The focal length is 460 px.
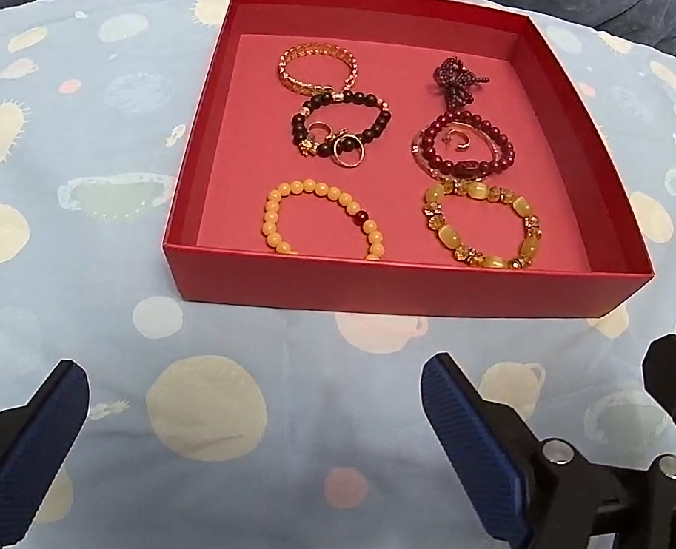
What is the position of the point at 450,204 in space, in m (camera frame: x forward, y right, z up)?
(0.264, 0.068, 0.040)

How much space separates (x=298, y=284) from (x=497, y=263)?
4.55 inches

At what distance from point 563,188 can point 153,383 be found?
10.93 inches

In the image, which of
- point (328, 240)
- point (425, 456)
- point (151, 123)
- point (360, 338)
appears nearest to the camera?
point (425, 456)

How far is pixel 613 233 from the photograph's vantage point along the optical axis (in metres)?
0.233

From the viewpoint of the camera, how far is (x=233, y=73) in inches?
11.80

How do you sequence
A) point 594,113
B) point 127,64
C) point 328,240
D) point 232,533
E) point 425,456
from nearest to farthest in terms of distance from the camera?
point 232,533
point 425,456
point 328,240
point 127,64
point 594,113

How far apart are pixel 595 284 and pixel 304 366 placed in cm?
14.8

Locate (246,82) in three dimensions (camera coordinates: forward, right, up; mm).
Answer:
(296, -62, 135)

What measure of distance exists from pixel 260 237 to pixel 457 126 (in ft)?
0.537

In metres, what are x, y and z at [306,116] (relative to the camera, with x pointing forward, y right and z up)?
(0.282, -0.018, 0.102)

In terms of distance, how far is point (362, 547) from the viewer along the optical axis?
0.565 ft

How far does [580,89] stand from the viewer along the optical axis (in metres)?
0.353

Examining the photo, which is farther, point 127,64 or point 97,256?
point 127,64

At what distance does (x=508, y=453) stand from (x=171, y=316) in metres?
0.175

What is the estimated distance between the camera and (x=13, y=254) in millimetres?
211

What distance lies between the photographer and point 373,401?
205 mm

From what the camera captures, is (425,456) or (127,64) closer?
(425,456)

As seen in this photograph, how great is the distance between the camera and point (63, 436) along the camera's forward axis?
82 millimetres

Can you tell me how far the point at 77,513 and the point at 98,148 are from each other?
8.57 inches

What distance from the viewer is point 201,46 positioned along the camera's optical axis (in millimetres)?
315

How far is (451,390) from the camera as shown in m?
0.098

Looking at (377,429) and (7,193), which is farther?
(7,193)
